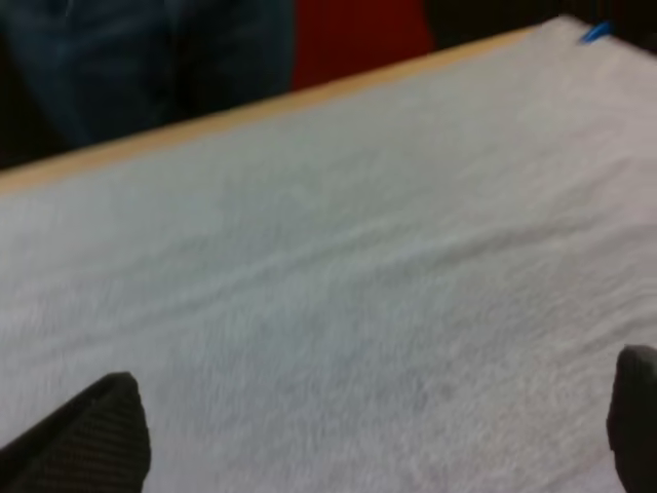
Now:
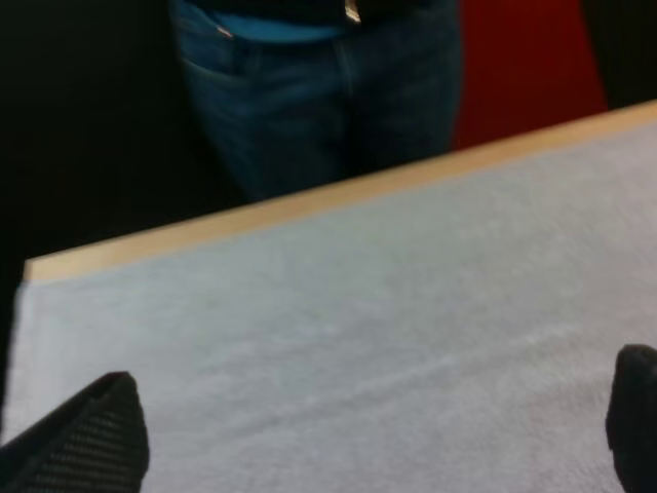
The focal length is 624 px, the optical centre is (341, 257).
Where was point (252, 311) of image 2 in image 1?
[72, 247]
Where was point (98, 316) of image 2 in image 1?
out of view
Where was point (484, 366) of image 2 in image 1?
[312, 264]
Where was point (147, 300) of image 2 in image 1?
out of view
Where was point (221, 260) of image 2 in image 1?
[39, 206]
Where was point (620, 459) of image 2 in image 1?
on the gripper
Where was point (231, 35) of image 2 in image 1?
out of view
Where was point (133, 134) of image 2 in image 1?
out of view
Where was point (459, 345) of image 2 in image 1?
[288, 250]
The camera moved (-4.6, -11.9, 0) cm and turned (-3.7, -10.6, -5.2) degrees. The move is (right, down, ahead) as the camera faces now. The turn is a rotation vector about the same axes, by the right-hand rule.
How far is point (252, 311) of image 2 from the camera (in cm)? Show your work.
In image 1: (72, 247)
Lens distortion: small
With the camera's turn undone = (72, 247) rotated by (3.7, 10.6, 5.2) degrees = (203, 190)
Disparity in y = 190 - 311 = -121 px
Pixels from centre = 190 - 257 = -67 px
Depth = (focal length × move down - pixels from centre × move ahead) / disparity = (624 × (-11.9) - (-67) × 0) / (-121) = (-7425.6 - 0) / (-121) = -7425.6 / (-121) = 61.4 cm
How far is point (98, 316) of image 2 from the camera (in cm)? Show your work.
In image 1: out of view, so can't triangulate
Depth ≈ 63.6 cm
